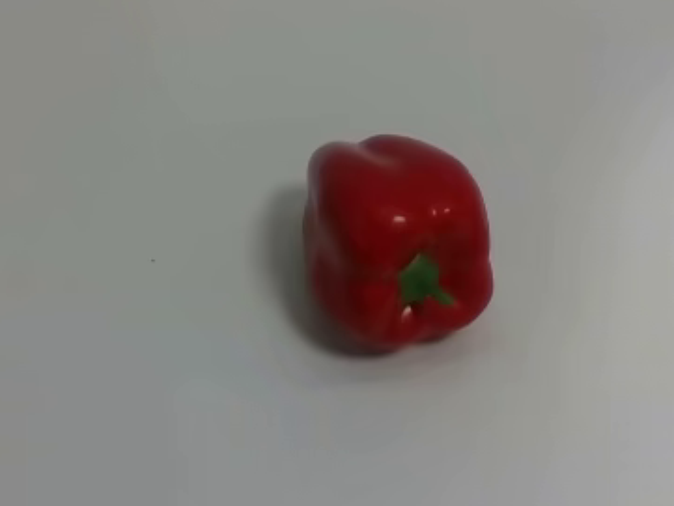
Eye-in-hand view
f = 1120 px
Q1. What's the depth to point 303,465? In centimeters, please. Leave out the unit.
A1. 41.2

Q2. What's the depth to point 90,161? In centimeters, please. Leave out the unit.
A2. 50.3

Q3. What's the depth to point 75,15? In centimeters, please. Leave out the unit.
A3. 56.7

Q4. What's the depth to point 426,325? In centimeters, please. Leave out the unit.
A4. 43.2

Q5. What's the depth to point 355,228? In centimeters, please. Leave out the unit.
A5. 41.3

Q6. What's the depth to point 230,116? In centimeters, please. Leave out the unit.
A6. 52.7

